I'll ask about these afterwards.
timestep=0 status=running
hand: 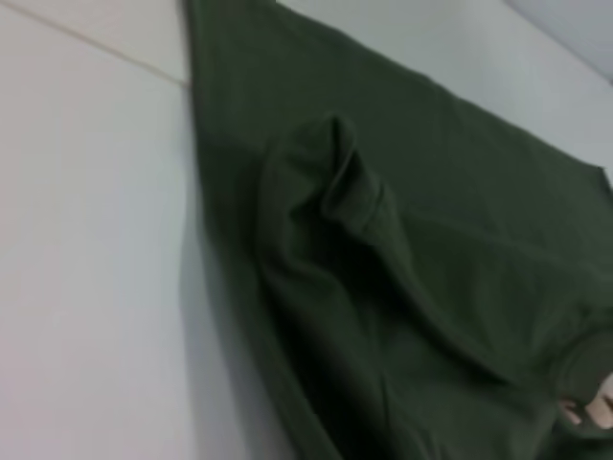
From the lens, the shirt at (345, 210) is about 30.4 cm away.
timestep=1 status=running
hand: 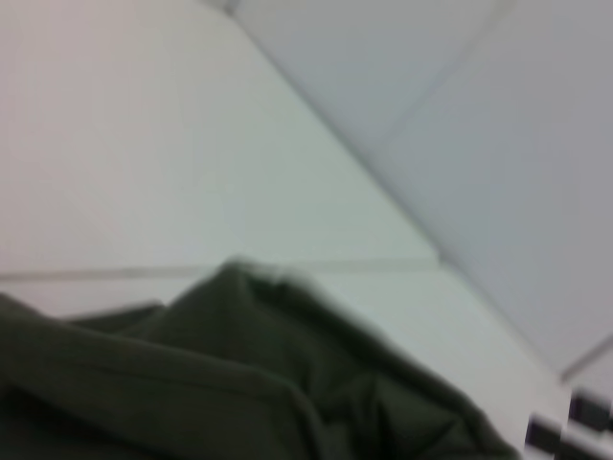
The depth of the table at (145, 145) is 47.8 cm.
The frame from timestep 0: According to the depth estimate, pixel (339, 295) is 27.4 cm from the camera.
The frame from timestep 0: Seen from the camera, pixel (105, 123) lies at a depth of 26.2 cm.
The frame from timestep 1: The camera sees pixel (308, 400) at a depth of 35.0 cm.
